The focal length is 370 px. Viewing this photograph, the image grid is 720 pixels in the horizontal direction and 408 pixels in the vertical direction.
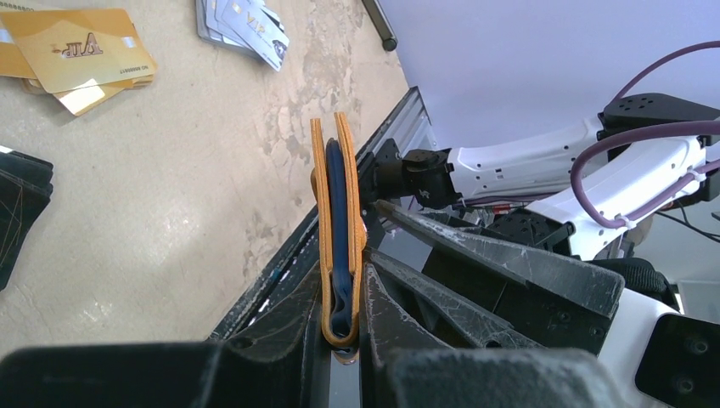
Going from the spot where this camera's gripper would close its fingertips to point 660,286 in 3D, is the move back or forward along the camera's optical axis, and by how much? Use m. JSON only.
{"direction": "forward", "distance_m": 0.083}

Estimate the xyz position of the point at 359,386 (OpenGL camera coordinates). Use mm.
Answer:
(-1, -23, -46)

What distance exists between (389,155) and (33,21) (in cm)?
50.7

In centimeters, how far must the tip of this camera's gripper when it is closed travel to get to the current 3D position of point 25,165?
24.4

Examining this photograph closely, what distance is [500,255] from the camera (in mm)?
179

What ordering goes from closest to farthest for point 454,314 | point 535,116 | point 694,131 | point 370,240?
point 454,314 → point 694,131 → point 370,240 → point 535,116

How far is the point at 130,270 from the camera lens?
30.8cm

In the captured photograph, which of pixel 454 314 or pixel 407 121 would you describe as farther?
pixel 407 121

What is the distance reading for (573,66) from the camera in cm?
66.7

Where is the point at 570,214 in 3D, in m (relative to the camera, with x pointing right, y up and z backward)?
(0.184, -0.007, -0.325)

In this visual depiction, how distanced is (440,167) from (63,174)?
1.378 ft

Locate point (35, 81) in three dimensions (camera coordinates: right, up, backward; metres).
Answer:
(-0.230, 0.088, -0.252)

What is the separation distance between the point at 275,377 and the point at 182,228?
13.70 inches

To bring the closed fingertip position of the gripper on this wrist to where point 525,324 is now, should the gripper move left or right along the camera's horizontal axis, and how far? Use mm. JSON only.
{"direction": "right", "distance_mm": 91}

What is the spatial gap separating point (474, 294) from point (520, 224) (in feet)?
0.481

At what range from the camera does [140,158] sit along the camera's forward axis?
32.2 cm

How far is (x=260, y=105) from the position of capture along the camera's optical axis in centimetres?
44.4

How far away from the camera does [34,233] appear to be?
258 millimetres

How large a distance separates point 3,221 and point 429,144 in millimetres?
749

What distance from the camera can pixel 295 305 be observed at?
94mm

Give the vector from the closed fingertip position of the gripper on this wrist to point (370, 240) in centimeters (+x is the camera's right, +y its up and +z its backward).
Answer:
(1.6, -3.2, -45.9)

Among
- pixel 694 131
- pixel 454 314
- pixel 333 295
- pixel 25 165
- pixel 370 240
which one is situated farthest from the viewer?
pixel 370 240

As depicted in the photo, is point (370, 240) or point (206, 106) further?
point (370, 240)

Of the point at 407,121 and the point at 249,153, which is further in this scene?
the point at 407,121

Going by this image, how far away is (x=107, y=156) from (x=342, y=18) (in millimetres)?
449

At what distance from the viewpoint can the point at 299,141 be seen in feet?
1.629

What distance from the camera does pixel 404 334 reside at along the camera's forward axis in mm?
76
